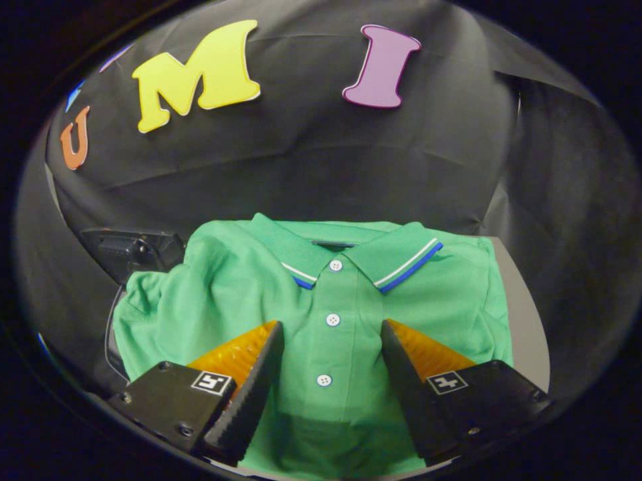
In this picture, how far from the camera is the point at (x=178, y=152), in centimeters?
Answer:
43.9 centimeters
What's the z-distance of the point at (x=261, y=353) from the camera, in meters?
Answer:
0.091 meters
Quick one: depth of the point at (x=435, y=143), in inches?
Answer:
16.4 inches
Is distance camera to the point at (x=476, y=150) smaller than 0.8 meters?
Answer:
yes
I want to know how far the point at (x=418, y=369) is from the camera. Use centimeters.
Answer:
7.2 centimeters
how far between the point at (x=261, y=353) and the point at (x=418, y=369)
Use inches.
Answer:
3.0 inches
